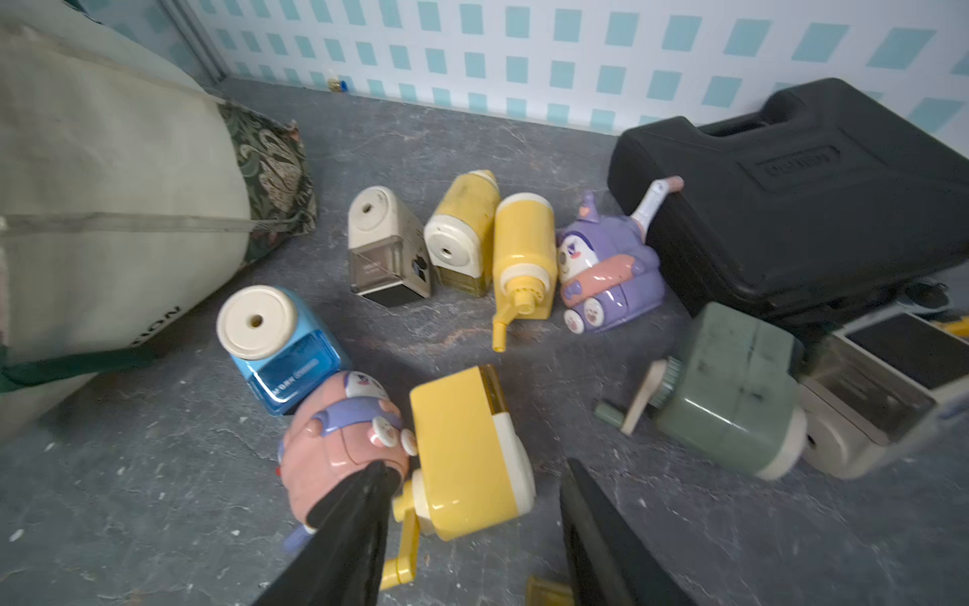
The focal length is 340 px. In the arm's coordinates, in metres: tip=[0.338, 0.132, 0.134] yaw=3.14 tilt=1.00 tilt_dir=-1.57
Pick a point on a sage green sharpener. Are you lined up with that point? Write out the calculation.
Sage green sharpener: at (718, 394)
Where the gripper would land if it went straight down: (481, 501)
Offset right in the picture ≈ 0.132 m
Offset up in the picture ≈ 0.049 m
Picture right, in the arm's axes = (cos(yaw), sin(yaw)) = (cos(3.14), sin(3.14)) = (-1.000, 0.002)
Picture up, in the arm's axes = (-sin(yaw), cos(yaw)) = (-0.002, -1.000)
Move = offset right · picture right + offset up · picture up = 0.132 · (-1.000, 0.002) + 0.049 · (-0.002, -1.000) = (-0.132, -0.049) m
Goal = tip + move = (0.338, 0.132) + (-0.132, -0.049) = (0.206, 0.083) m
Length of the move = √((-0.132)² + (-0.049)²) = 0.141 m
Lined up (within 0.02 m)? 0.141 ≥ 0.02, so no
